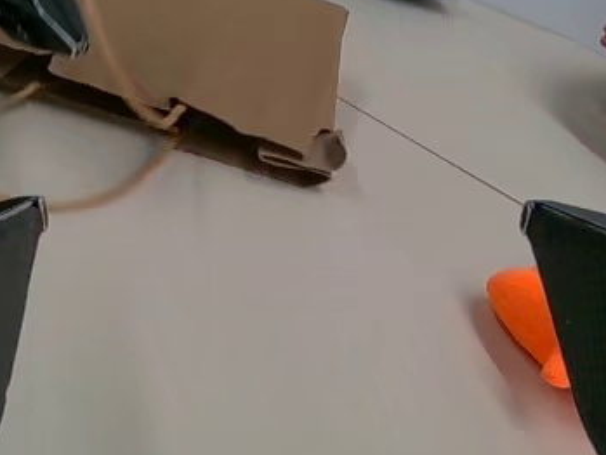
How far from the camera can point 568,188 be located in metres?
0.398

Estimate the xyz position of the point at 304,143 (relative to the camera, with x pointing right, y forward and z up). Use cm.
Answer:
(0.0, 30.7, 3.8)

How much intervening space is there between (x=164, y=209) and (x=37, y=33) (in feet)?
0.284

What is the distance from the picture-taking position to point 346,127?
0.392 m

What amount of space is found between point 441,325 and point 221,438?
0.341 feet

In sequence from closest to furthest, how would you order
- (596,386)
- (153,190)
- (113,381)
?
(596,386), (113,381), (153,190)

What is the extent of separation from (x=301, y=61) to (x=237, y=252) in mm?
118

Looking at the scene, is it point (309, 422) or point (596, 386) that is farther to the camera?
point (309, 422)

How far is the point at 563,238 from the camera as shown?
96 millimetres

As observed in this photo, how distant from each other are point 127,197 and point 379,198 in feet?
0.407

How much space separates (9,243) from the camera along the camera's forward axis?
86 mm

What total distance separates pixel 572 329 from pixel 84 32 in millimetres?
203

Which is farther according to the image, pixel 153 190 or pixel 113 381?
pixel 153 190

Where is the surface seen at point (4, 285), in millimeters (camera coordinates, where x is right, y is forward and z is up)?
(-37, 83, -7)

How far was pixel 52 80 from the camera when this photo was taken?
1.027 feet

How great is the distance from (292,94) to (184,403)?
167 millimetres

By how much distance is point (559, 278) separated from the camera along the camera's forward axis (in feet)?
0.319

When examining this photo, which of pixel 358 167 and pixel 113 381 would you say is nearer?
pixel 113 381

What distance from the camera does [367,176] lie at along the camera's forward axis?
0.355m

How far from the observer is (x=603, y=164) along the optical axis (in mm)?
440

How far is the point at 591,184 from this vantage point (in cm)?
41.1

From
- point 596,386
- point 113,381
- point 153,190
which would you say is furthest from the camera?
point 153,190

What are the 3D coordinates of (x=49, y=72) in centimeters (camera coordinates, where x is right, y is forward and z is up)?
(-12.0, 31.3, 7.4)
